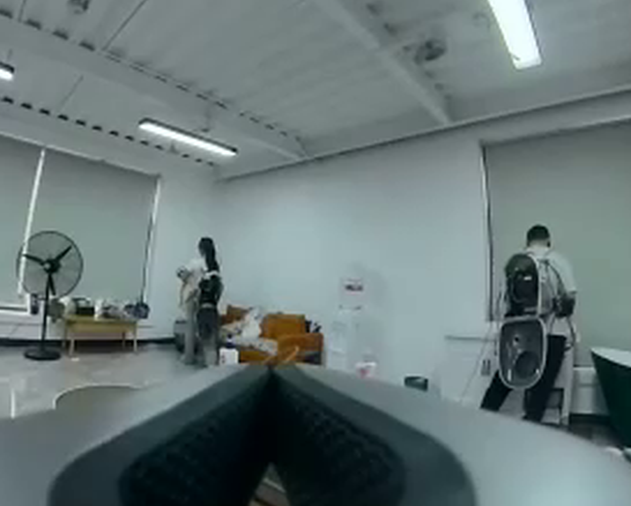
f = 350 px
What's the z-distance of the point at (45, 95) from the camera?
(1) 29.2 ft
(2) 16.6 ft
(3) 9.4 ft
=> 3
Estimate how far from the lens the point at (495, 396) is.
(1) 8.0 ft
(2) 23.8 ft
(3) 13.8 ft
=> 1
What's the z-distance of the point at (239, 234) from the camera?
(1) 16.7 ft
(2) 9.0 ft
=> 1
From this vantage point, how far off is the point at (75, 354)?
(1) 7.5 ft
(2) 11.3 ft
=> 2
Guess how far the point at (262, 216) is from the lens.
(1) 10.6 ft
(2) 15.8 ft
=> 2
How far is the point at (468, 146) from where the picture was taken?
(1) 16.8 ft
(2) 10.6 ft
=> 2
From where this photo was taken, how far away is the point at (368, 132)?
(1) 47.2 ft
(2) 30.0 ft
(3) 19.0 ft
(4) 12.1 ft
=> 4
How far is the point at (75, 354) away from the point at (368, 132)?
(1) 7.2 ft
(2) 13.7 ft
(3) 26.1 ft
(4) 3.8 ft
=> 2
